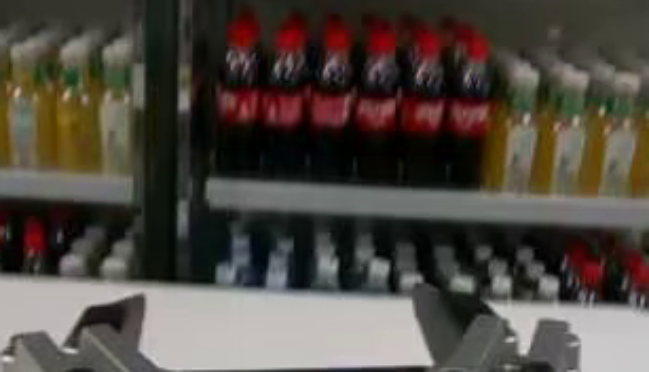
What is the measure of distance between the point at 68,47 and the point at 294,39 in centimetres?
35.0

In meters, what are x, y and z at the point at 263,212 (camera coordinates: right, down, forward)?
(-0.115, 0.048, 1.299)

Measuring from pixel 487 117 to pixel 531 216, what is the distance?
16.4 centimetres

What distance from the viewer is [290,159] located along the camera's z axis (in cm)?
109.2

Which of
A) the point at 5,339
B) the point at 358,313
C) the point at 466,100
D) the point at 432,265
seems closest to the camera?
the point at 5,339

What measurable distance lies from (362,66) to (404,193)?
204 mm

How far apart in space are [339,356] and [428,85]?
2.061ft

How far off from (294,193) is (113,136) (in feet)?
0.96

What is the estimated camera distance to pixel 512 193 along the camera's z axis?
109.8 cm

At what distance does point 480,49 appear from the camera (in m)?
1.06

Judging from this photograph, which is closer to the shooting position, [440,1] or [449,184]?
[449,184]

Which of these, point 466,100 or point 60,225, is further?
point 60,225

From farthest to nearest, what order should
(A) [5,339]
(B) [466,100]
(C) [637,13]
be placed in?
(C) [637,13] → (B) [466,100] → (A) [5,339]

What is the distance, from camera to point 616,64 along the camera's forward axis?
3.847 feet

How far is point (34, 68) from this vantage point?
3.422 ft

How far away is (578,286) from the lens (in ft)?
3.77

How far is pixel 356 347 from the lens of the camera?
52.4cm

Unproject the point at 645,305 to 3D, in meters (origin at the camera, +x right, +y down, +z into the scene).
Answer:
(0.497, 0.184, 1.139)

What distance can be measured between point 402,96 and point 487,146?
0.16 meters

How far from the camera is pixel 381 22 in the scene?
120.3 centimetres

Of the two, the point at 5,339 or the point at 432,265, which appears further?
the point at 432,265

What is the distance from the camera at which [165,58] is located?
92.4 centimetres

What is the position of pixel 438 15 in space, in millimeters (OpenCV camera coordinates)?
(213, -321, 1328)
